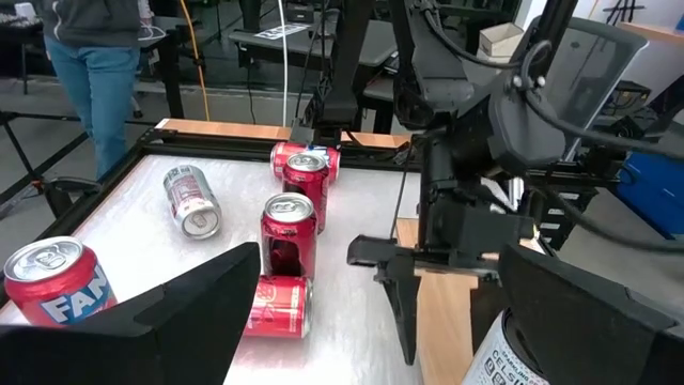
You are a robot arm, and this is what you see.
The left/right gap between the gripper fingers and the white dotted can @ [499, 368] measures 8 cm right.
Depth-wise, along the approach, the white dotted can @ [499, 368] lies in front of the fingers by 5 cm.
The up/down move of the end effector in its own frame that lines it up with the white dotted can @ [499, 368] is 10 cm down.
